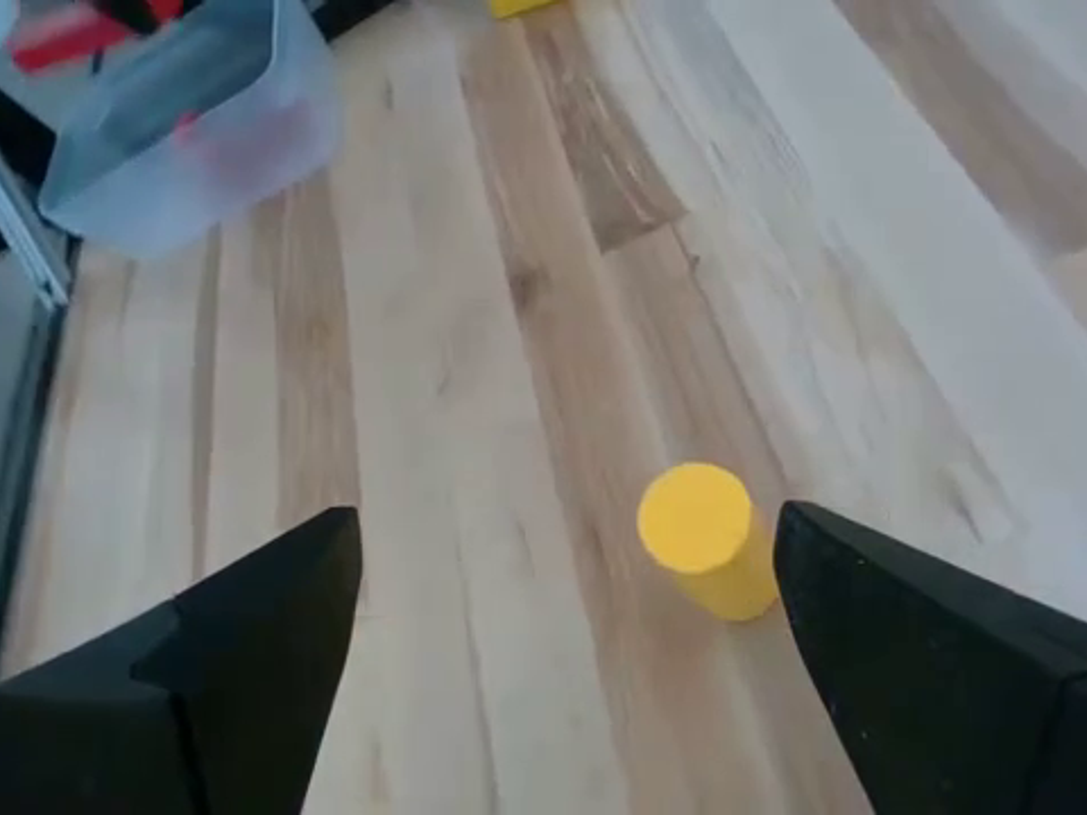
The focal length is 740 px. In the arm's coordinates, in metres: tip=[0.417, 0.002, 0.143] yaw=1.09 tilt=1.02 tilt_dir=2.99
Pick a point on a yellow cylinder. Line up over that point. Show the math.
Yellow cylinder: at (700, 537)
Going straight down, the gripper lands at: (761, 714)
Gap right in the picture ≈ 0.003 m
Gap up in the picture ≈ 0.032 m
Picture right, in the arm's axes = (cos(yaw), sin(yaw)) = (cos(1.09), sin(1.09)) = (0.462, 0.887)
Picture up, in the arm's axes = (-sin(yaw), cos(yaw)) = (-0.887, 0.462)
Move = gap right × picture right + gap up × picture up = 0.003 × (0.462, 0.887) + 0.032 × (-0.887, 0.462) = (-0.027, 0.017) m
Goal = tip + move = (0.417, 0.002) + (-0.027, 0.017) = (0.390, 0.019) m
Distance to move = √((-0.027)² + 0.017²) = 0.032 m
Lined up to begin with (within 0.02 m)? 0.032 ≥ 0.02, so no
